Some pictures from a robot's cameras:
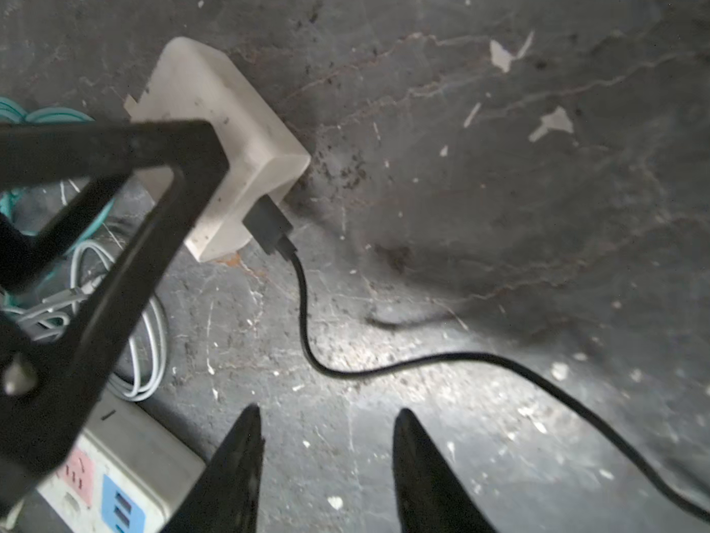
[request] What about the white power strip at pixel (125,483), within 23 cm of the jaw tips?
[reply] Yes
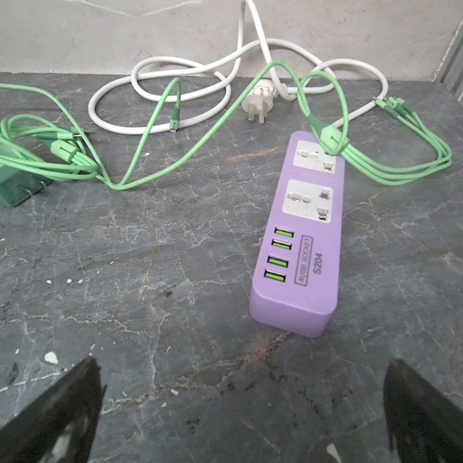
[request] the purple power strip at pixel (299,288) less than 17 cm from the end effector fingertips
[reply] Yes
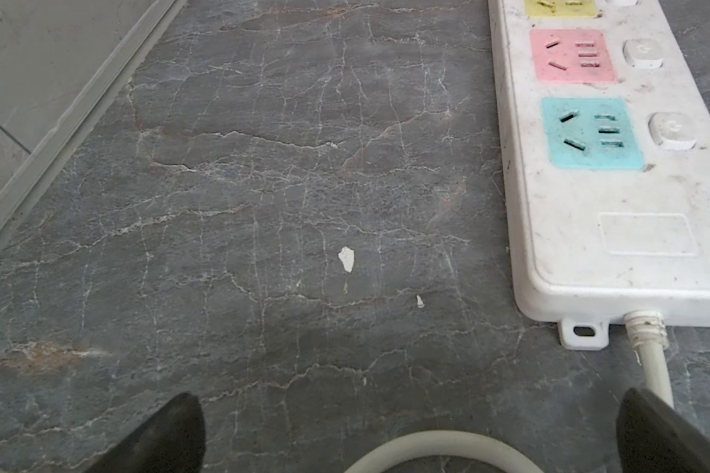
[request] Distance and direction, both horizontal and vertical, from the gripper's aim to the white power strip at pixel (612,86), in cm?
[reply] Right: 8.8 cm, up: 4.1 cm
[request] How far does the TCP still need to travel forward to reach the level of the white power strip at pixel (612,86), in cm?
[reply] ~11.7 cm
